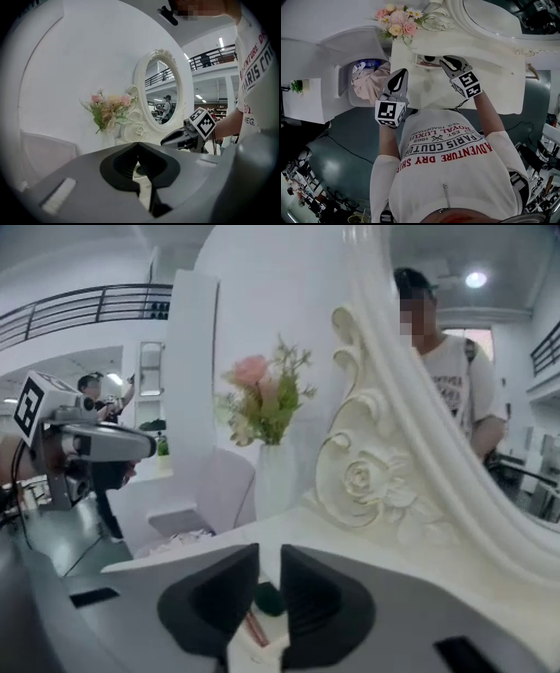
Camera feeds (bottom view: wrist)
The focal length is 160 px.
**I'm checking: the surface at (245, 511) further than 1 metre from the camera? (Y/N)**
N

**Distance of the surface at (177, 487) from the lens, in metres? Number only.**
0.751

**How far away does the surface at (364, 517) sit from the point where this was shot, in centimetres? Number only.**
19.9

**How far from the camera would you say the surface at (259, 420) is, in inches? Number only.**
10.4

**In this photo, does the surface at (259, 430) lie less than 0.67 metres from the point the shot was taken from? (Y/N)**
Y

